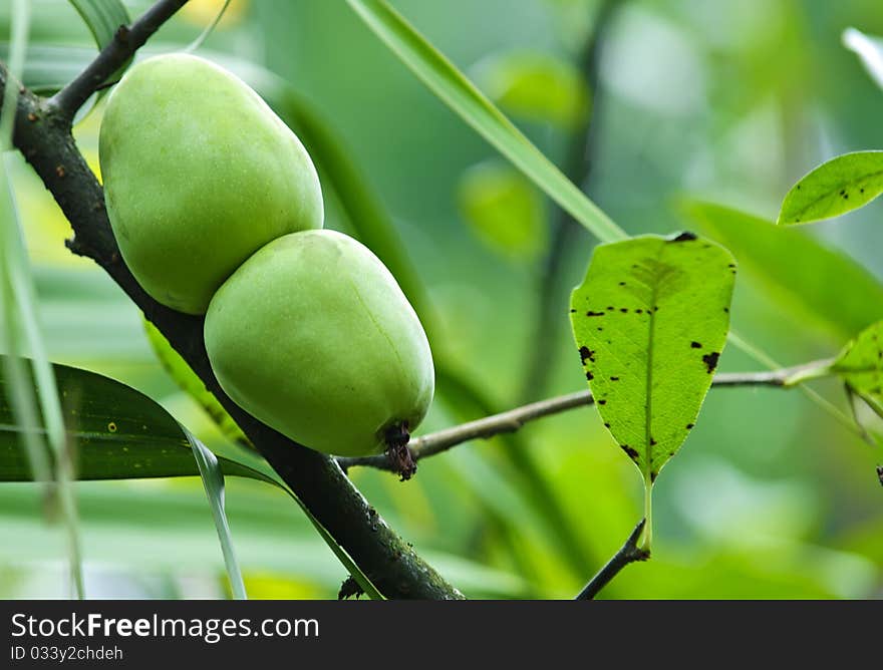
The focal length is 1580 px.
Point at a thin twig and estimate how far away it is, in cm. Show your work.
Pixel: (554, 408)
Edge pixels: (337, 460), (827, 360)
Size in pixels = sqrt((827 - 337)**2 + (460 - 360)**2) = 500 px
Actual size ~ 11.9 cm
Depth = focal length * actual size / size in pixels = 1580 * 11.9 / 500 = 37.6 cm
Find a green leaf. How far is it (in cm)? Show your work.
Pixel: (651, 338)
Edge pixels: (645, 546), (663, 239)
Size in pixels = sqrt((663 - 645)**2 + (546 - 239)**2) = 308 px
Actual size ~ 6.0 cm
Depth = focal length * actual size / size in pixels = 1580 * 6.0 / 308 = 30.8 cm
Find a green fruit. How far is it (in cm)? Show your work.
Pixel: (198, 178)
Edge pixels: (174, 55), (204, 312)
Size in pixels = sqrt((204 - 174)**2 + (312 - 55)**2) = 259 px
Actual size ~ 5.1 cm
Depth = focal length * actual size / size in pixels = 1580 * 5.1 / 259 = 31.1 cm
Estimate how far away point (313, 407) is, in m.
0.295
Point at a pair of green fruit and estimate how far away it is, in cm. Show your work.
Pixel: (259, 259)
Edge pixels: (126, 75), (385, 445)
Size in pixels = sqrt((385 - 126)**2 + (445 - 75)**2) = 452 px
Actual size ~ 8.7 cm
Depth = focal length * actual size / size in pixels = 1580 * 8.7 / 452 = 30.4 cm
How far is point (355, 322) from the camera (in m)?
0.300
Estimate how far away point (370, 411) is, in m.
0.299
